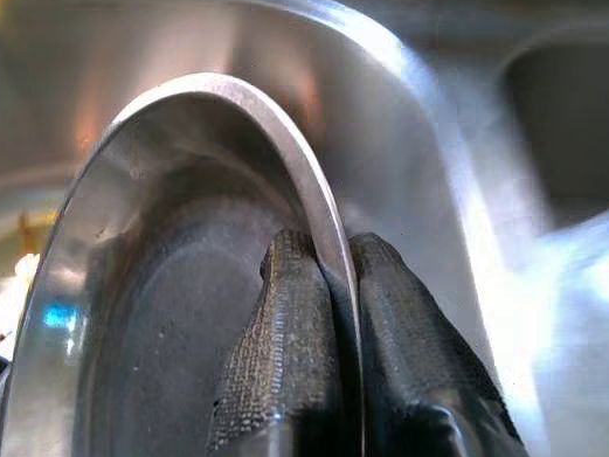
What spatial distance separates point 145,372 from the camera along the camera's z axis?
0.605 feet

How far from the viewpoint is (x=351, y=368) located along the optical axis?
7.3 cm

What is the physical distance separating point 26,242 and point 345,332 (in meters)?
0.44

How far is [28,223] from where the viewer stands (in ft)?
1.43

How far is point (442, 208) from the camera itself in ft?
0.65

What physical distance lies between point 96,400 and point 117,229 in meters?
0.07

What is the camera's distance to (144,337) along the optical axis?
189mm

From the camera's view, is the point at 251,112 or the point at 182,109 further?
the point at 182,109

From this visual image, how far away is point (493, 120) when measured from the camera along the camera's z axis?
0.814ft

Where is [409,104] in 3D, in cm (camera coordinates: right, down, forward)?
(5.6, -6.6, 25.3)

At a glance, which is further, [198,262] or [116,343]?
[116,343]

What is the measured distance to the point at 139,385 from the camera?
18.6 cm

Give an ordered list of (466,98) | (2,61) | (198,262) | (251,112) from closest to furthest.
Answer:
(251,112) < (198,262) < (466,98) < (2,61)

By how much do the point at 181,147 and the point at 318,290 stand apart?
10.3cm

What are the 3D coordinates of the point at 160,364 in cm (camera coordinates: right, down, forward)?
(-5.4, 5.0, 17.7)

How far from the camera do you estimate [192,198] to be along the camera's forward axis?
0.17 m

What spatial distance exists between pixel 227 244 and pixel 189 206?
2.8 cm

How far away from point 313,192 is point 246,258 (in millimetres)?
64

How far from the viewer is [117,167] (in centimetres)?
17.8

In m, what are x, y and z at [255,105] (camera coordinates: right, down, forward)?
(-0.011, -0.028, 0.108)

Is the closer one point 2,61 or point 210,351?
point 210,351

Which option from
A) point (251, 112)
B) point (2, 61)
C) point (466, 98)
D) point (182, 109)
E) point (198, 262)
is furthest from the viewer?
point (2, 61)
